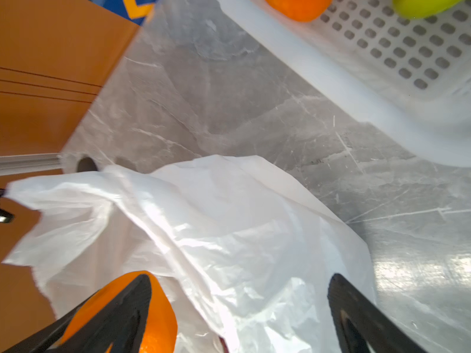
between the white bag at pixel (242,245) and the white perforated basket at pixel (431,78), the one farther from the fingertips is the white perforated basket.
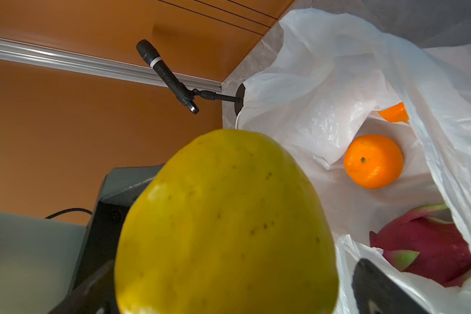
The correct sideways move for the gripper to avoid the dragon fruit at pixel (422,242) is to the left.
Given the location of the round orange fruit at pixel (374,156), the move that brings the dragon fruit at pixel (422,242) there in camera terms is 0.6 cm to the left, 8.0 cm up and 7.8 cm forward.
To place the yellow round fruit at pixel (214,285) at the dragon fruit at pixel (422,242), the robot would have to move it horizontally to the right in the image.
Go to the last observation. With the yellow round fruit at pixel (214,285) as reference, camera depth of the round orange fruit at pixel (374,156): farther.
